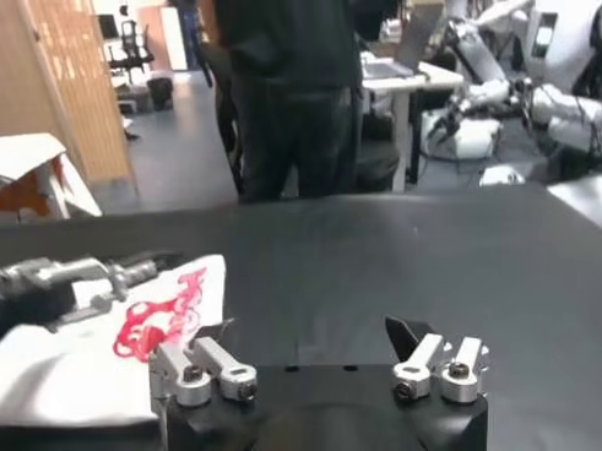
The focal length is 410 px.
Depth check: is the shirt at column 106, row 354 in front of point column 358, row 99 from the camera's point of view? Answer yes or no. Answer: Yes.
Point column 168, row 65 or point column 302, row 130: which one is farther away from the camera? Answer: Point column 168, row 65.
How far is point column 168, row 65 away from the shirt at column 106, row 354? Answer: 24.1 ft.
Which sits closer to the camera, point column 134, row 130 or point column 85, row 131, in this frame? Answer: Point column 85, row 131.
